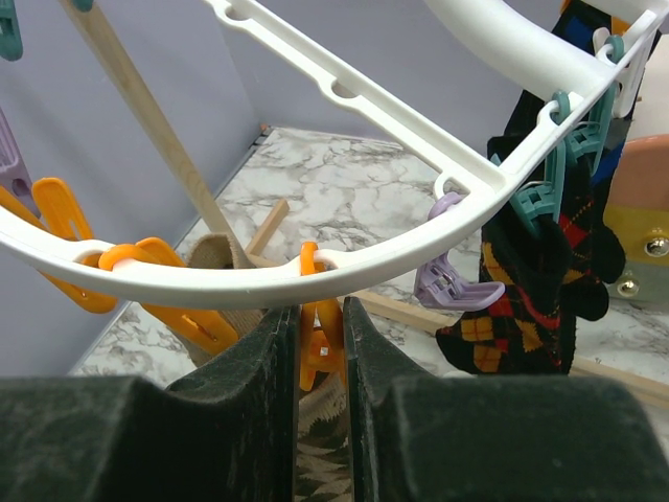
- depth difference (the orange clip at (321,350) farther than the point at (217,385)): 7.7 centimeters.
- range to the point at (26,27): 48.5 centimeters.
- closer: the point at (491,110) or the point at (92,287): The point at (92,287).
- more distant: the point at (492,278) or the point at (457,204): The point at (492,278).
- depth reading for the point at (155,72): 64.8 centimeters.
